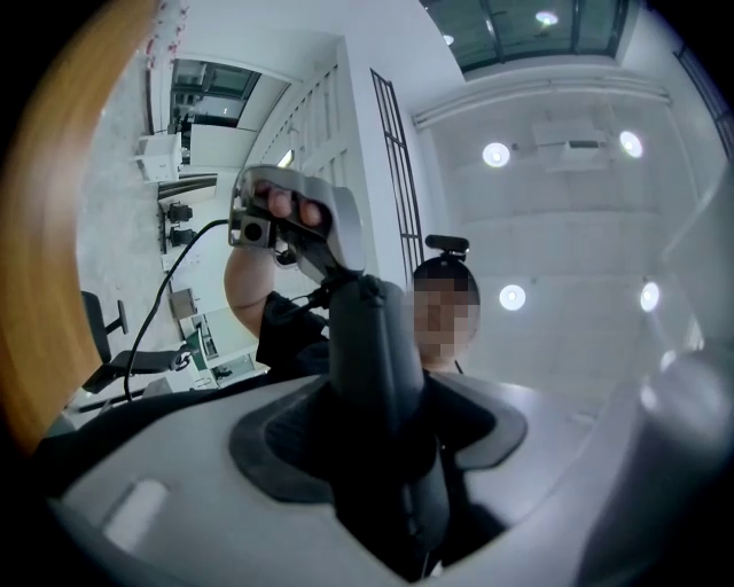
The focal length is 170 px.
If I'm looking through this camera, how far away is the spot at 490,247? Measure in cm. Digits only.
319.0
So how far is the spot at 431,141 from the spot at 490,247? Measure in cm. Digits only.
256.5
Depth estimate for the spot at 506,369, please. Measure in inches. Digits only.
130.5
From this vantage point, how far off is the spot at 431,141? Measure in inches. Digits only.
113.4
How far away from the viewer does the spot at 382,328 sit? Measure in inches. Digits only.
3.8
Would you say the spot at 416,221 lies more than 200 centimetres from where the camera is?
yes
